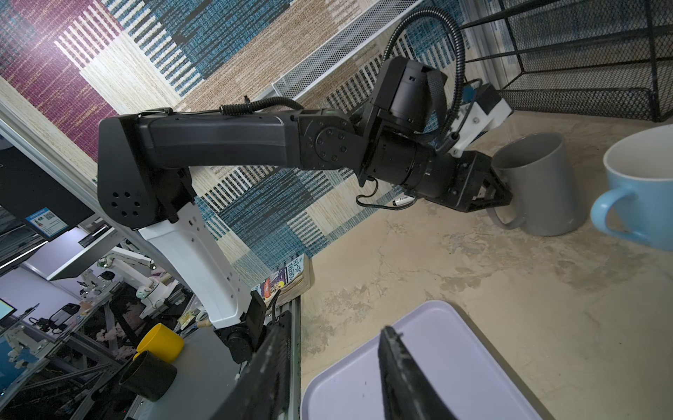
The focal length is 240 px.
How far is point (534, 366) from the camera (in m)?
0.251
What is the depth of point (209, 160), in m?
0.272
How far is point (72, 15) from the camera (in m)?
0.489
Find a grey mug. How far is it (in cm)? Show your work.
Location: (539, 186)
Edge pixels: (514, 141), (545, 236)
Size in pixels = sqrt((545 - 514)^2 + (236 - 141)^2) = 100 px
Physical size: about 13.5 cm
Depth = focal length * physical size / size in pixels = 240 * 13.5 / 100 = 32.4 cm
